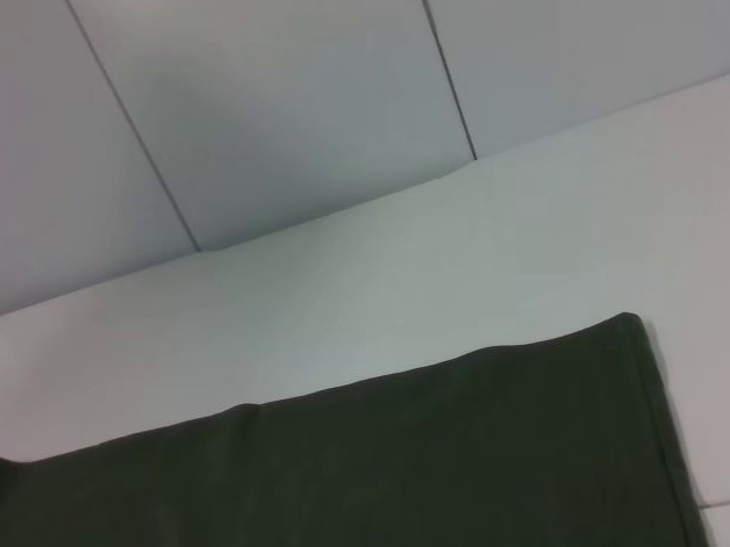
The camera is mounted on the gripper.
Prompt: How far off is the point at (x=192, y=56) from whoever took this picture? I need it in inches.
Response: approximately 34.1 in

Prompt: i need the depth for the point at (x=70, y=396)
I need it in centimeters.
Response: approximately 69.5 cm

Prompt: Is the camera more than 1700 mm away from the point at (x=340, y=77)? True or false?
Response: false

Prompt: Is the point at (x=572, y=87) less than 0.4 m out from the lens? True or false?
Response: false

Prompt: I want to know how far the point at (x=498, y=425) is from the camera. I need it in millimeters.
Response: approximately 401 mm

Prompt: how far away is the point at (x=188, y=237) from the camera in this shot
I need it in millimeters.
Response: approximately 982 mm

